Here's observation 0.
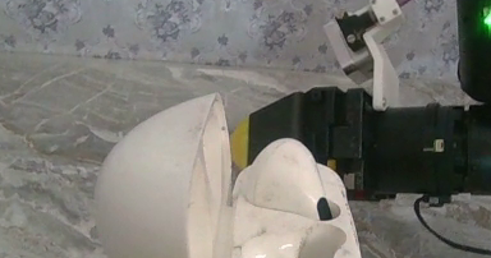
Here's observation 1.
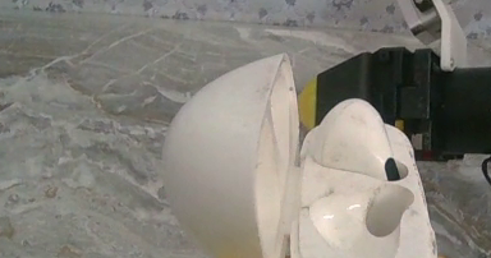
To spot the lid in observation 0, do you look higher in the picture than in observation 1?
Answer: no
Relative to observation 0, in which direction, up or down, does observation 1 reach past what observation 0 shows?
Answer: down
